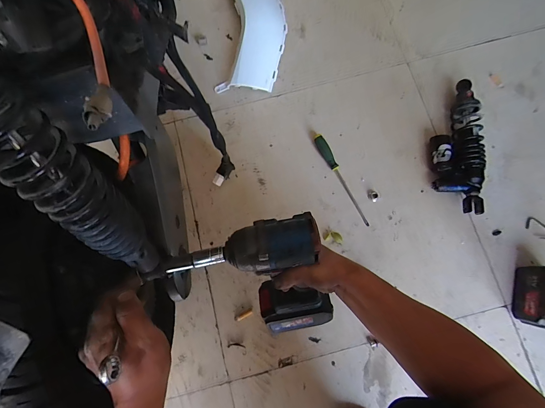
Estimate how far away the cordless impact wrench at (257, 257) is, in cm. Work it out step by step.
Edges: (164, 271), (320, 242)
True span parallel to the image plane: about 23.6 cm
Span in pixels = sqrt((320 - 164)^2 + (271 - 242)^2) = 159 px
Focal length: about 290 px
Depth = focal length * true span / span in pixels = 290 * 23.6 / 159 = 43.0 cm
